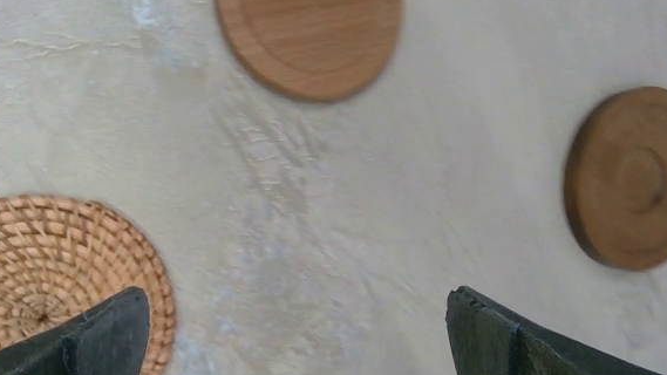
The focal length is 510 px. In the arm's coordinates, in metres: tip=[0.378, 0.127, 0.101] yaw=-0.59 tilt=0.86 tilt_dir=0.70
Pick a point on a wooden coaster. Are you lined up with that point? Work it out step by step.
Wooden coaster: at (308, 7)
Where the gripper would land if lowered straight down: (236, 262)
Offset right in the image: about 0.032 m
Offset up in the image: about 0.116 m
Image right, in the arm's axes = (cos(yaw), sin(yaw)) = (cos(-0.59), sin(-0.59)) = (0.831, -0.556)
Image up, in the arm's axes = (-sin(yaw), cos(yaw)) = (0.556, 0.831)
Move = offset right * image right + offset up * image up = 0.032 * (0.831, -0.556) + 0.116 * (0.556, 0.831) = (0.091, 0.079) m
Target = tip + move = (0.378, 0.127) + (0.091, 0.079) = (0.469, 0.206) m
Length of the move = sqrt(0.091^2 + 0.079^2) = 0.121 m
Lined up (within 0.02 m)? 0.121 >= 0.02, so no
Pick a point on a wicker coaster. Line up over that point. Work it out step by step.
Wicker coaster: at (28, 257)
Where the gripper would land if lowered straight down: (236, 262)
Offset right in the image: about -0.086 m
Offset up in the image: about 0.006 m
Image right, in the arm's axes = (cos(yaw), sin(yaw)) = (cos(-0.59), sin(-0.59)) = (0.831, -0.556)
Image up, in the arm's axes = (-sin(yaw), cos(yaw)) = (0.556, 0.831)
Move = offset right * image right + offset up * image up = -0.086 * (0.831, -0.556) + 0.006 * (0.556, 0.831) = (-0.068, 0.053) m
Target = tip + move = (0.378, 0.127) + (-0.068, 0.053) = (0.310, 0.180) m
Length of the move = sqrt((-0.068)^2 + 0.053^2) = 0.086 m
Lined up already (within 0.02 m)? 0.086 >= 0.02, so no
